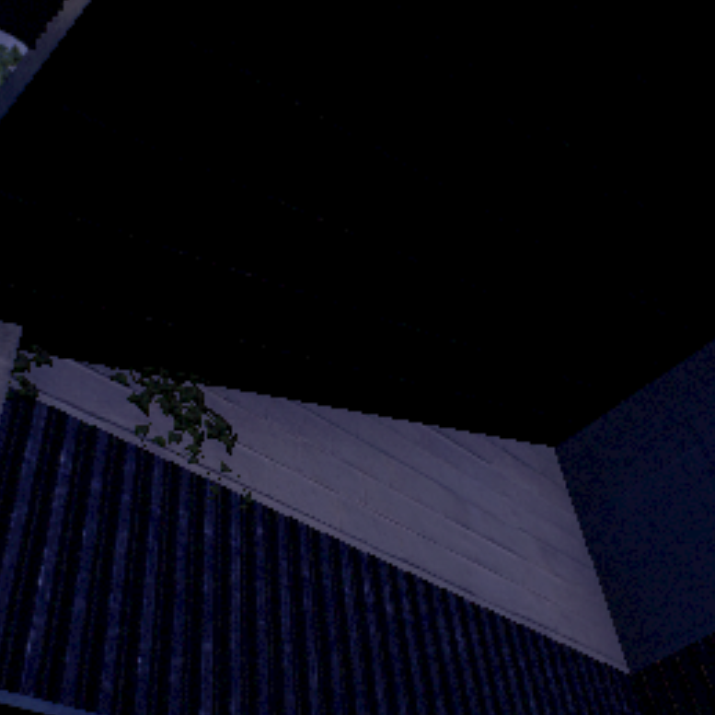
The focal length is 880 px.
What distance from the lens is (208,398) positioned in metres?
5.32

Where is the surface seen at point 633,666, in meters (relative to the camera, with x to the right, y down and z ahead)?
(2.30, 2.58, 7.12)

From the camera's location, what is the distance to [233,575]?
15.0ft

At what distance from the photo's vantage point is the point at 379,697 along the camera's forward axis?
4781 mm

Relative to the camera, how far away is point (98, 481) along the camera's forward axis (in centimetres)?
430

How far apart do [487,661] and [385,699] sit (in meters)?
1.18

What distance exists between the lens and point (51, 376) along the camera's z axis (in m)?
4.51

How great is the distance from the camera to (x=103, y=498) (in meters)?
4.26

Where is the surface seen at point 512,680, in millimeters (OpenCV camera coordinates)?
(1049, 2181, 5806)

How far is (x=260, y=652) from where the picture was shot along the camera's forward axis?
4367mm

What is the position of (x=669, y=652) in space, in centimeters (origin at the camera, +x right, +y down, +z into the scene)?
(254, 241, 695)

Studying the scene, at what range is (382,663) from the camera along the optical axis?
4968 millimetres

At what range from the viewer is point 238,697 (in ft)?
13.5
